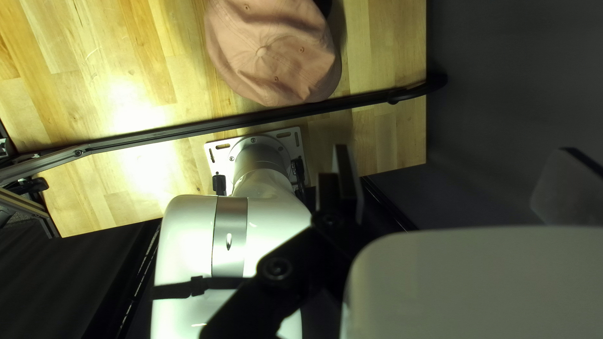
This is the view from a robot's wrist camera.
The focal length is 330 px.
Prompt: Find the depth of the spot at (371,152).
Response: 0.703 metres

Prompt: The spot at (262,226) is how far from the camera?
Response: 0.372 metres

Prompt: So how much further back is the spot at (502,26) than the spot at (573,289), then?
Response: 0.405 metres

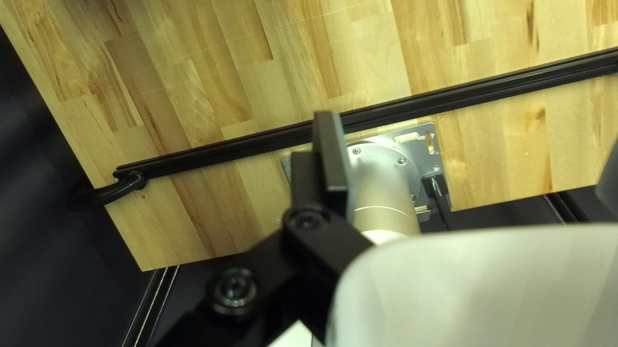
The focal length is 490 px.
Prompt: Find the depth of the spot at (409,257).
Response: 0.076 metres

Prompt: The spot at (563,59) is how far from the camera?
Response: 0.526 metres

Prompt: So how much further back is the spot at (94,288) than the spot at (462,60), then?
Response: 0.249 metres

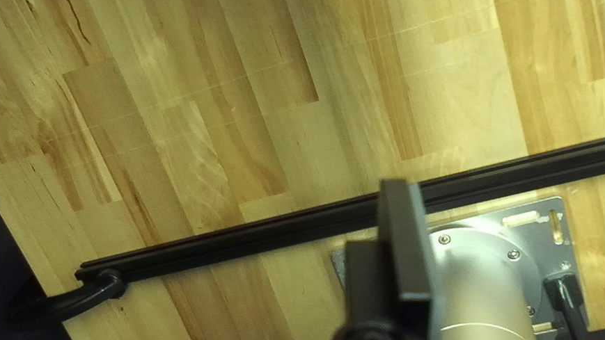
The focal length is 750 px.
Prompt: Find the depth of the spot at (282,95).
Response: 0.551 metres

Prompt: The spot at (294,297) is how far from the camera?
Response: 0.620 metres

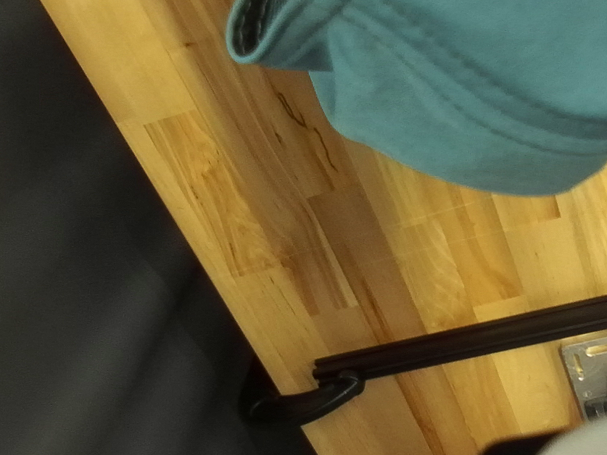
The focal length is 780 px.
Prompt: Find the depth of the spot at (370,191).
Response: 0.583 metres

Prompt: The spot at (9,263) is how far from the camera?
Response: 0.571 metres

